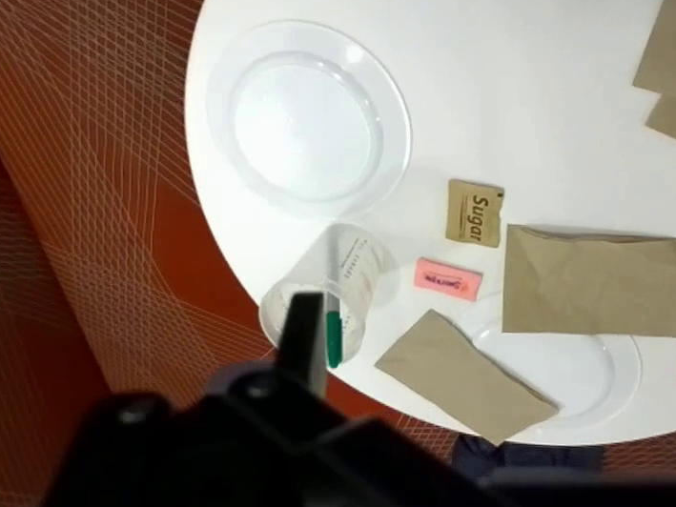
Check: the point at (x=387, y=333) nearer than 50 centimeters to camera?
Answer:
No
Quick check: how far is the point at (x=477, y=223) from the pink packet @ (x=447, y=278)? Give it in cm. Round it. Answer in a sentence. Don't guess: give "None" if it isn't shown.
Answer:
The direct distance between the point at (x=477, y=223) and the pink packet @ (x=447, y=278) works out to 7 centimeters.
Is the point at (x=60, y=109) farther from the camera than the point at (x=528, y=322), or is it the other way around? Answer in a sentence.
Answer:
As for the point at (x=60, y=109) and the point at (x=528, y=322), the farther away is the point at (x=60, y=109).
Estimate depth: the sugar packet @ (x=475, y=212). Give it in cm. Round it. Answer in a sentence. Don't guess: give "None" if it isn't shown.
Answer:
The range from the camera to the sugar packet @ (x=475, y=212) is 61 centimeters.
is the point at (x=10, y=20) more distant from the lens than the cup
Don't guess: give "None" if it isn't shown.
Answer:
Yes
